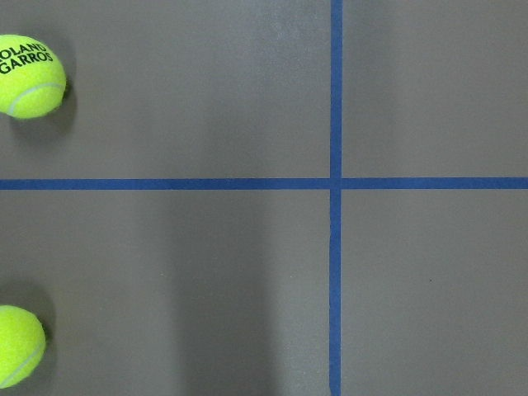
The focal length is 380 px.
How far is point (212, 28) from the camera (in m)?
0.35
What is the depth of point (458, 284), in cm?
32.9
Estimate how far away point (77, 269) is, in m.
0.36
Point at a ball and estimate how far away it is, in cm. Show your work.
Location: (31, 70)
Edges: (33, 39), (33, 117)
Size in pixels = 117 - 39 = 78 px
Real size: about 6.4 cm
Distance = focal length * real size / size in pixels = 380 * 6.4 / 78 = 31.2 cm
